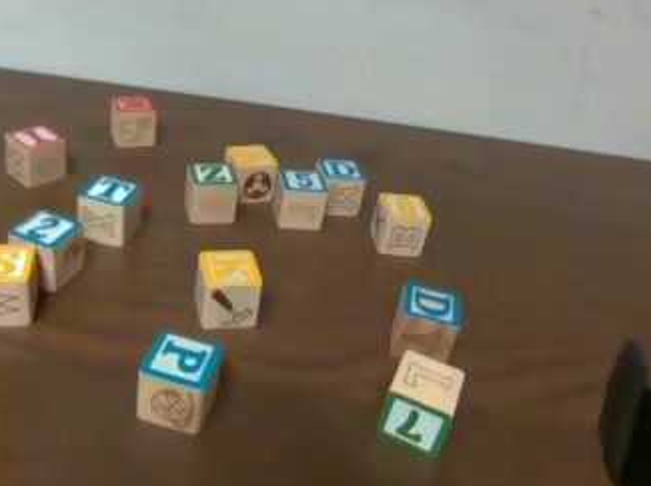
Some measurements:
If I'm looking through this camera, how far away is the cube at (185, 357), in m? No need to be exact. Around 0.29 metres.
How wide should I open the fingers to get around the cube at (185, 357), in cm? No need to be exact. Around 3 centimetres across.
